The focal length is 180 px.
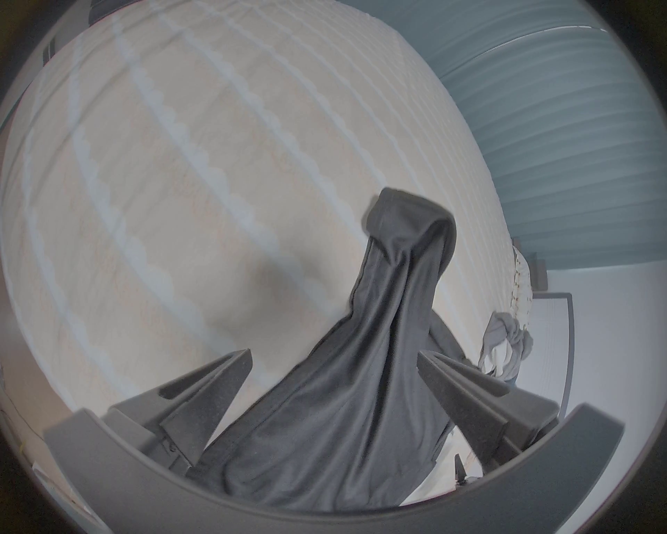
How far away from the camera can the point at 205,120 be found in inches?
4.06

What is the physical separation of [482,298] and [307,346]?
48.6cm

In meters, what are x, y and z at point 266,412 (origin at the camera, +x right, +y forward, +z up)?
(-0.051, 0.111, -0.113)

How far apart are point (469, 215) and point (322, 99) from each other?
0.414m

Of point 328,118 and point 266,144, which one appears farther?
point 328,118

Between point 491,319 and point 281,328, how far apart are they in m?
0.622

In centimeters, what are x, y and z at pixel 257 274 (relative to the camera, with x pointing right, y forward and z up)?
(-5.4, 12.5, -0.5)

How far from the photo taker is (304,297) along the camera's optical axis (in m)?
0.141

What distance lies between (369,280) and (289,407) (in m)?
0.132

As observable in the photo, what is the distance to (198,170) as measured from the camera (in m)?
0.104

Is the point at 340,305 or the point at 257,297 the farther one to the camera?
the point at 340,305

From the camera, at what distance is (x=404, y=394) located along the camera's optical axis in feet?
0.625

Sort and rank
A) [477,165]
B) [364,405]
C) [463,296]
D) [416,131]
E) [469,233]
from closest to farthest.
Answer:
[364,405] < [416,131] < [463,296] < [469,233] < [477,165]

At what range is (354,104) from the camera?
7.44 inches

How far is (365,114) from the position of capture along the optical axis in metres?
0.198

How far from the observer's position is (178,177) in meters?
0.096

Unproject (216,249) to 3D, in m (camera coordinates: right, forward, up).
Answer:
(-0.080, 0.111, 0.012)

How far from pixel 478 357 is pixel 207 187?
635 mm

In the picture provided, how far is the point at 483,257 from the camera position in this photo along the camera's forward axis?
0.413m

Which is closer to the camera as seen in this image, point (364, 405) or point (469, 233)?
point (364, 405)

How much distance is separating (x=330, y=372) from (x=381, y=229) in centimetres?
14.1

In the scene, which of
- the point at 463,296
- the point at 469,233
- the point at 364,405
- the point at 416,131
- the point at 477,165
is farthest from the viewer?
the point at 477,165

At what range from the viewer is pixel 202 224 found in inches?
4.18
